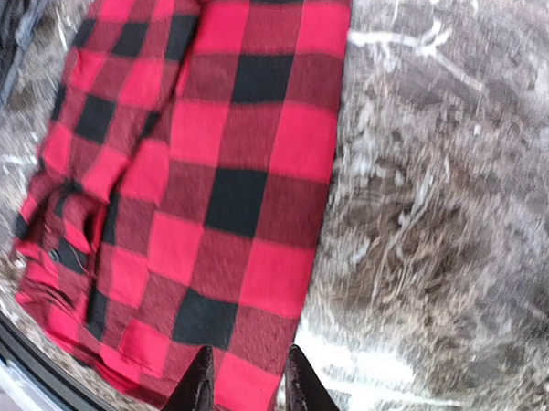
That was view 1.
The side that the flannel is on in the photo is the left.
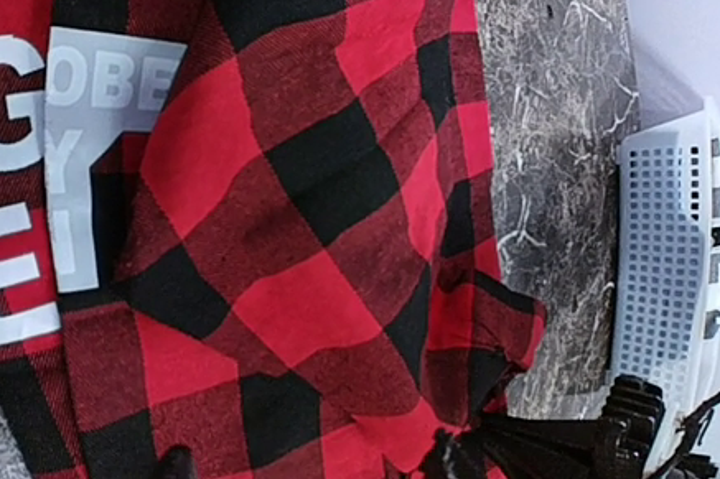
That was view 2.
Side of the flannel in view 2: left.
